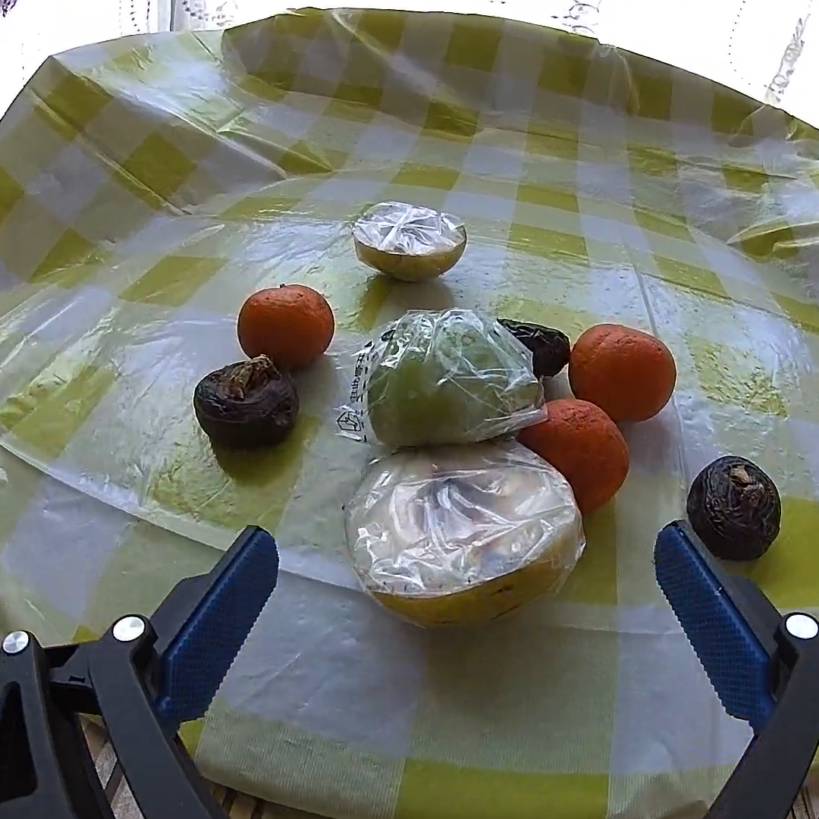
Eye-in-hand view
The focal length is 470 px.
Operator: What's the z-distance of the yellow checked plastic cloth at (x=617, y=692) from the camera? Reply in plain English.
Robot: Roughly 11.4 centimetres.
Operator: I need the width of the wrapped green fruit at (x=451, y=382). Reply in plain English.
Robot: Close to 5.9 centimetres.
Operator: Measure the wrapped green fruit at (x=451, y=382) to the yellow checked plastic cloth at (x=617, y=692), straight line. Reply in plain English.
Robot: Around 10.7 centimetres, point to point.
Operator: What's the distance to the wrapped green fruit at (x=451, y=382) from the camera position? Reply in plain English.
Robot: Somewhere near 13.7 centimetres.
